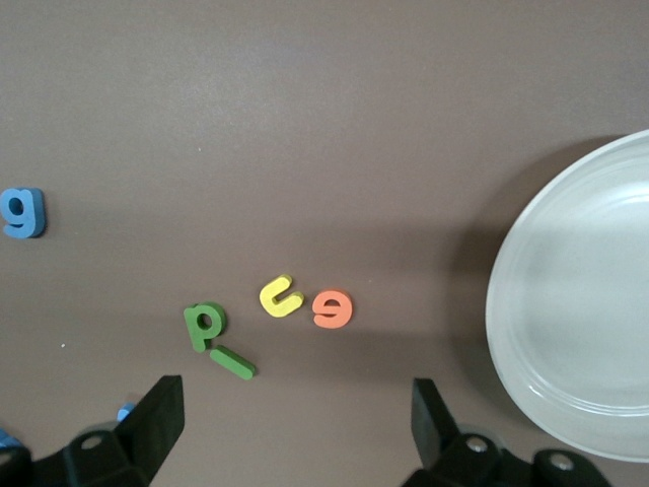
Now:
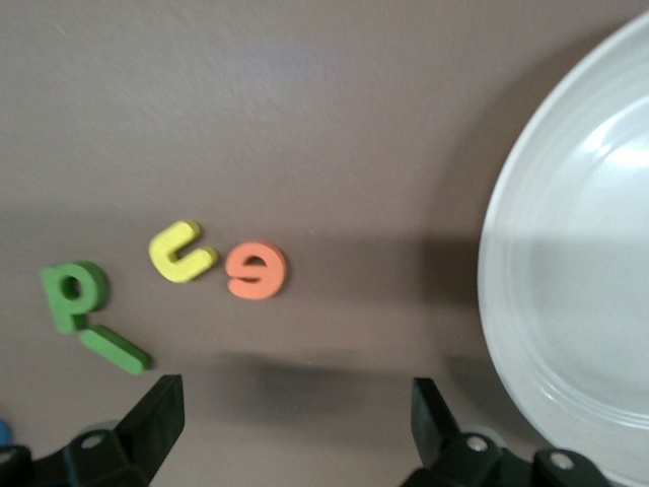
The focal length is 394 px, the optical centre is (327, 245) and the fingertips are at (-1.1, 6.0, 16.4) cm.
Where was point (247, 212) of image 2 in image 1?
[326, 268]
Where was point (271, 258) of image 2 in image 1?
[343, 300]
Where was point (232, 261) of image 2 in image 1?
[316, 302]
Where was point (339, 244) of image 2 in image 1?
[389, 289]
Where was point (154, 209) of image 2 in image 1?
[262, 265]
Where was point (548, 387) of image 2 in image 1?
[536, 386]
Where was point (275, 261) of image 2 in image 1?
[346, 302]
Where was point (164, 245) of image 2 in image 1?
[269, 292]
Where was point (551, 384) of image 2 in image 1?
[538, 384]
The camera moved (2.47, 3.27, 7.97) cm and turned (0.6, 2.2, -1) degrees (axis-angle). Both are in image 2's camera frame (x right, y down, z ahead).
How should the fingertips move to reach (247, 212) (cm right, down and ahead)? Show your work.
Same point in image 1: (326, 268)
Lens distortion: small
Without the rotation = (326, 268) rotated by (-0.6, -2.2, 1) degrees = (310, 272)
Disparity in x = 310 - 247 = 63 px
Pixels from centre = 310 - 327 = -17 px
Depth = (focal length * move right - pixels from centre * move ahead) / disparity = (394 * 2.47 - (-17) * 7.97) / 63 = (973.18 - (-135.49)) / 63 = 1108.67 / 63 = 17.6 cm
Right of the camera = (x - centre x) * depth / focal length = (247 - 327) * 17.6 / 394 = -3.6 cm
Down from the camera = (y - centre y) * depth / focal length = (212 - 245) * 17.6 / 394 = -1.5 cm
Offset = (right, down, depth) - fingertips = (-3.6, -1.5, 17.6) - (-1.1, 6.0, 16.4) = (-2.5, -7.5, 1.2) cm
Between the fingers? no
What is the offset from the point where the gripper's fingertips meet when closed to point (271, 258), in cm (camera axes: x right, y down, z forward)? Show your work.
Same point in image 1: (343, 300)
Lens distortion: small
Without the rotation = (343, 300) rotated by (-0.6, -2.2, 1) degrees = (327, 304)
Disparity in x = 327 - 271 = 56 px
Pixels from centre = 327 - 327 = 0 px
Depth = (focal length * move right - pixels from centre * move ahead) / disparity = (394 * 2.47 - 0 * 7.97) / 56 = (973.18 - 0) / 56 = 973.18 / 56 = 17.4 cm
Right of the camera = (x - centre x) * depth / focal length = (271 - 327) * 17.4 / 394 = -2.5 cm
Down from the camera = (y - centre y) * depth / focal length = (258 - 245) * 17.4 / 394 = 0.6 cm
Offset = (right, down, depth) - fingertips = (-2.5, 0.6, 17.4) - (-1.1, 6.0, 16.4) = (-1.4, -5.4, 1.0) cm
Between the fingers? no
